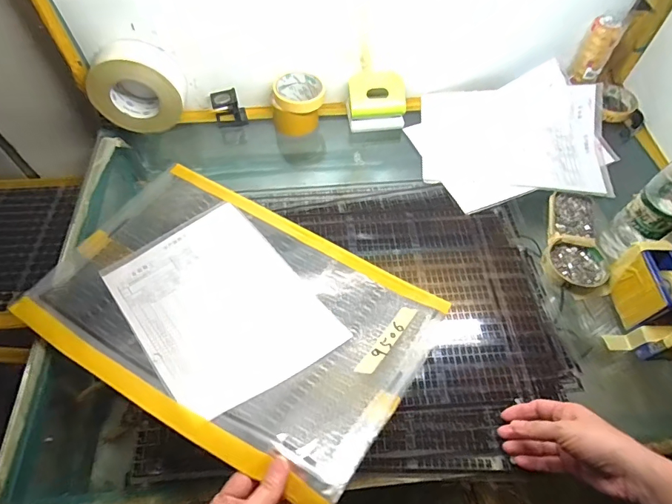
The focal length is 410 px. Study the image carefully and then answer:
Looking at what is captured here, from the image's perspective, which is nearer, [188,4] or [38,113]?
[188,4]

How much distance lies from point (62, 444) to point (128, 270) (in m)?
0.280

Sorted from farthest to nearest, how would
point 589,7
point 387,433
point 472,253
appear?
point 589,7
point 472,253
point 387,433

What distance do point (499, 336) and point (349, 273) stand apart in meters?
0.219

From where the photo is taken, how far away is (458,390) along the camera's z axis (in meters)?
0.508

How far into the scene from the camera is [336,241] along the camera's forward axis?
0.630 meters

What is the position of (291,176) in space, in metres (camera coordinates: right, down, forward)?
(-0.103, -0.175, 0.959)

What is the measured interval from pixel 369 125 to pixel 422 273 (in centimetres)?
32.3

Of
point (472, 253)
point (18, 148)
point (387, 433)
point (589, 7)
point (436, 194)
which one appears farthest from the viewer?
point (18, 148)

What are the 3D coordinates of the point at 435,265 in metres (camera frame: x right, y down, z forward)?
(0.146, 0.020, 0.607)

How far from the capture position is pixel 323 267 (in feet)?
1.960

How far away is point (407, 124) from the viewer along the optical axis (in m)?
0.794

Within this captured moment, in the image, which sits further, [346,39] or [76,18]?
[346,39]

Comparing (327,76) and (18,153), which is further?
(18,153)

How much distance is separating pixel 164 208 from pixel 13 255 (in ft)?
1.535

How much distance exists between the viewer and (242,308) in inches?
22.21

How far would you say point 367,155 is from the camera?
37.10 inches

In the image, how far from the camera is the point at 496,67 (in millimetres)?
977

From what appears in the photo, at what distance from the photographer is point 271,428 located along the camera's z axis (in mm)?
405

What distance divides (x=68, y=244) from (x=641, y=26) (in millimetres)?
1064

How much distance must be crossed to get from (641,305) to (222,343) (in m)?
0.538

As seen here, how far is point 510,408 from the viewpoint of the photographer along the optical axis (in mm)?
482

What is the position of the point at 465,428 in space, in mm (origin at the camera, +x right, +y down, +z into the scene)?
(152, 206, 484)
